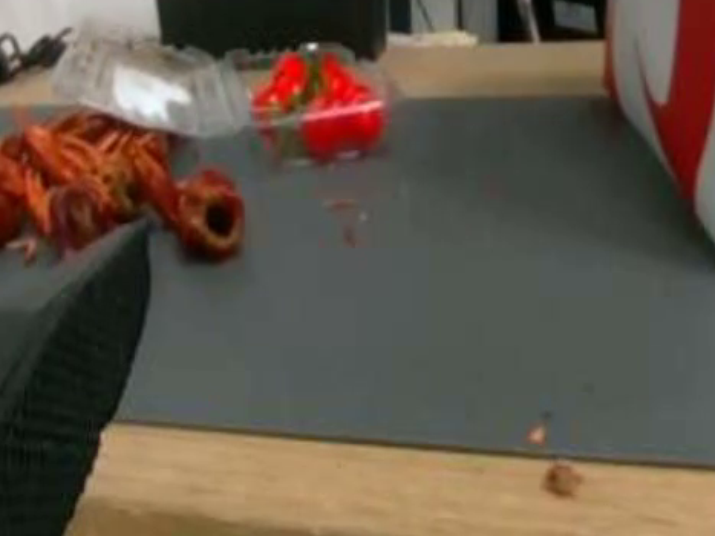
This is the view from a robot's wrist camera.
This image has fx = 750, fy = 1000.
[request] Point column 290, row 308 to the mat at column 455, row 303, how far, in m? If it isn't there, say "null".
[reply] A straight line from point column 290, row 308 to the mat at column 455, row 303 would be 0.066 m long.
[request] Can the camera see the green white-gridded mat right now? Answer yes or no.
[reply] no
[request] Distance from camera to point column 564, row 302: does it exceed 0.47 m? Answer yes or no.
[reply] no
[request] I want the one farther from the camera, point column 695, row 11 or point column 265, row 196.
[reply] Of the pair point column 695, row 11 and point column 265, row 196, the one farther out is point column 265, row 196.
